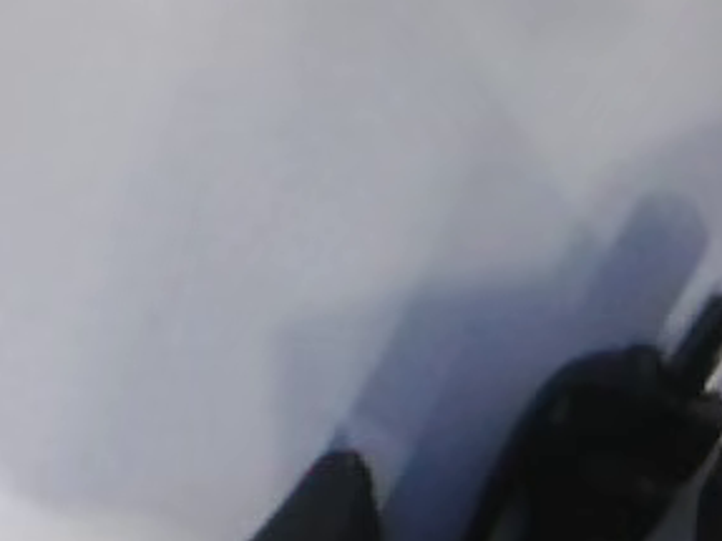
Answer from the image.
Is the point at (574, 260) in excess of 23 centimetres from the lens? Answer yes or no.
No.
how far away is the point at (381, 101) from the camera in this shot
10.7 centimetres.
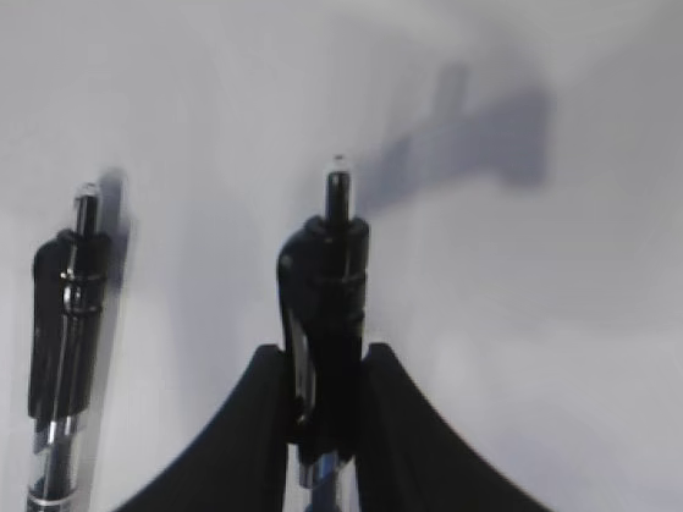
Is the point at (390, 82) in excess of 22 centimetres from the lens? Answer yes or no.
No.
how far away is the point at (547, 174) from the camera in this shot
14.0 centimetres.
